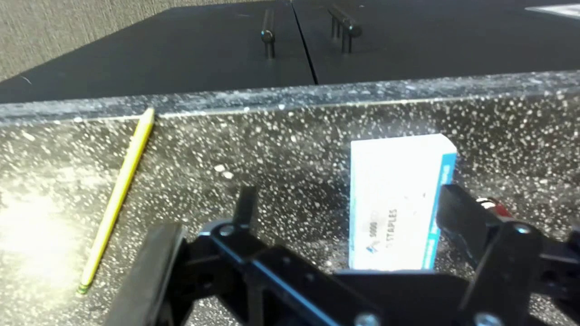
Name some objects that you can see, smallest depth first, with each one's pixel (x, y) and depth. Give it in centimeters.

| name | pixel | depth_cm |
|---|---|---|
| yellow pencil | [138, 141] | 19.8 |
| white staples box | [396, 183] | 20.2 |

